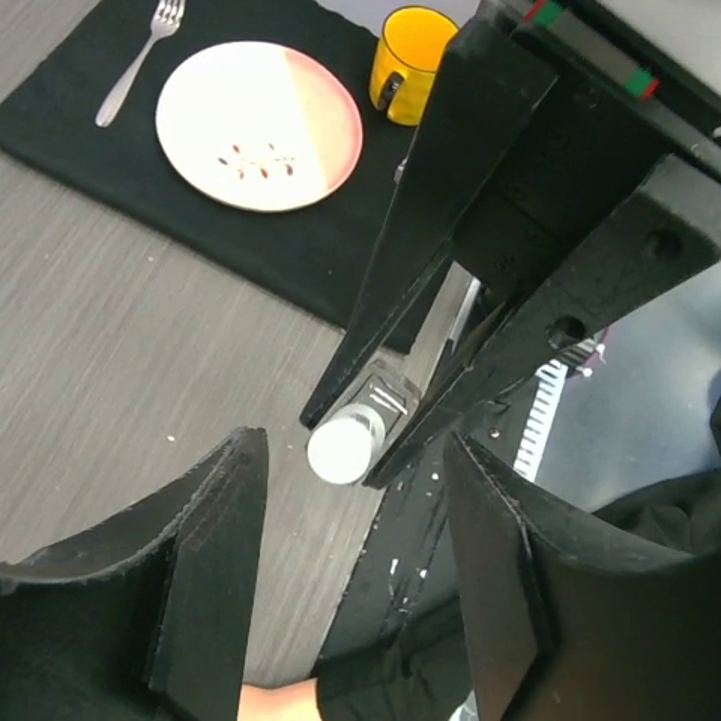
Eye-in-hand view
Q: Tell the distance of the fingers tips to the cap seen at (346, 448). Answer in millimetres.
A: 10 mm
